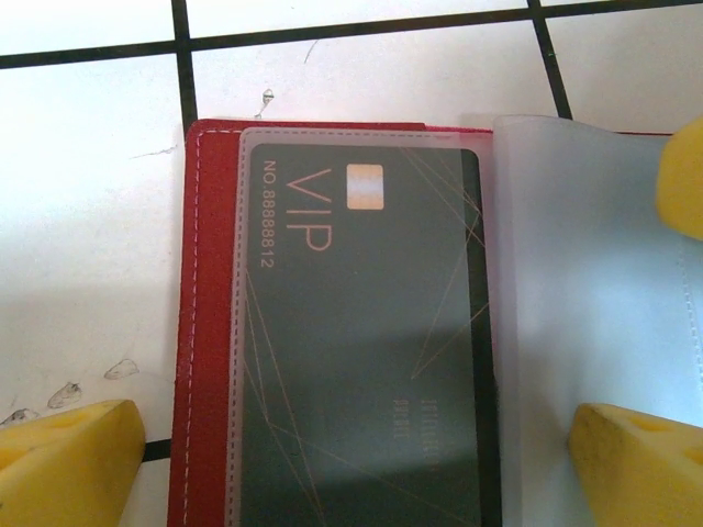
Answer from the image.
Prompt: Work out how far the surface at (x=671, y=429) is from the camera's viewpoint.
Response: 3.0 inches.

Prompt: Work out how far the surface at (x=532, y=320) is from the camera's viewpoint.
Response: 3.7 inches.

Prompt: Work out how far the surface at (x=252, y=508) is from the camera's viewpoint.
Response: 3.5 inches.

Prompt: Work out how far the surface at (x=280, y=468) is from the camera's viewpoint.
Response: 3.6 inches.

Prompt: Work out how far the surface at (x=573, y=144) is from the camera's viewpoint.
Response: 4.0 inches.

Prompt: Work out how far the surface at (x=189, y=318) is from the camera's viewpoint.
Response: 3.7 inches.

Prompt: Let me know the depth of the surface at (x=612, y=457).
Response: 3.2 inches.

